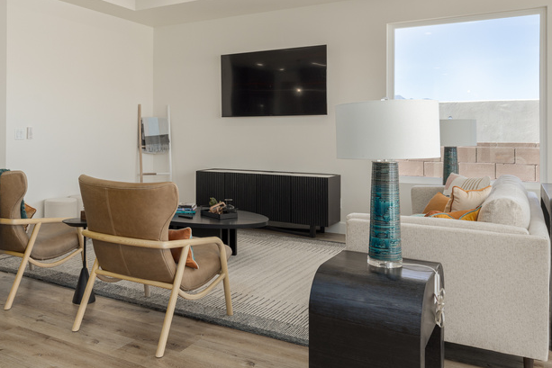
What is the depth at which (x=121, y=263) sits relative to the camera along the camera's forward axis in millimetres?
2718

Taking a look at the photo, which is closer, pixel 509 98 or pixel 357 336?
pixel 357 336

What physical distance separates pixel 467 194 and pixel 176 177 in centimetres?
448

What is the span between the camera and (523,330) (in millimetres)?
2422

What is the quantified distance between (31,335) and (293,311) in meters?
1.55

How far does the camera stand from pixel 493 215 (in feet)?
8.60

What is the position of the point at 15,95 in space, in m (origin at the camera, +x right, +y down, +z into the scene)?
(-2.71, -0.91, 4.82)

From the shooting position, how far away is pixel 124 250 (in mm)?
2658

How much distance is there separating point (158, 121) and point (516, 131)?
13.9 ft

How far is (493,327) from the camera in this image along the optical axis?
2.47 metres

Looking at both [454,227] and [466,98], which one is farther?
[466,98]

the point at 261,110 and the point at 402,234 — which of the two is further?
the point at 261,110

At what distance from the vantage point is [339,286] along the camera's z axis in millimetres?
2156

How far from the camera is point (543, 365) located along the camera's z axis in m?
2.72

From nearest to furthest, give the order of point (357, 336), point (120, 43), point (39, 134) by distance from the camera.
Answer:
1. point (357, 336)
2. point (39, 134)
3. point (120, 43)

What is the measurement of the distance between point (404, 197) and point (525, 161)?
1187mm

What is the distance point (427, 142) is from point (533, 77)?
364 centimetres

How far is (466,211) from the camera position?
3.11m

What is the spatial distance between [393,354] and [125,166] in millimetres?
5166

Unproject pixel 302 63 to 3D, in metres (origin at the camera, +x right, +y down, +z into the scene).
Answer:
(0.30, -1.45, 5.95)

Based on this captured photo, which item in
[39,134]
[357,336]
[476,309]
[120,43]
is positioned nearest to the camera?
[357,336]

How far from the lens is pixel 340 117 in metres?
2.25

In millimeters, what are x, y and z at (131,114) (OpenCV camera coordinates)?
(-1974, -942, 6528)
